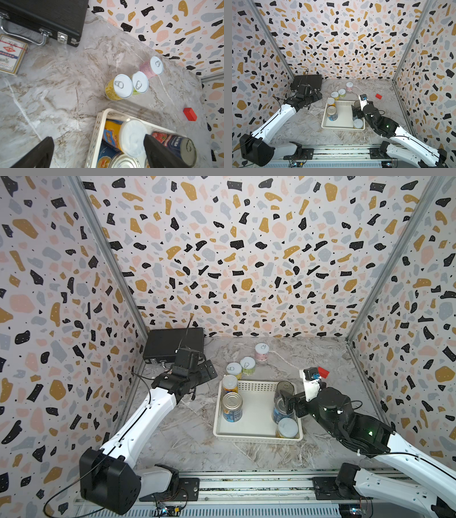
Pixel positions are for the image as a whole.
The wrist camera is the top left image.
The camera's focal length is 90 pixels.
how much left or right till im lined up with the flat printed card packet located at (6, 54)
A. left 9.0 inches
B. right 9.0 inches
A
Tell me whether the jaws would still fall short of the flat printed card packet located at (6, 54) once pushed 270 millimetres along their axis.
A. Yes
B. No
B
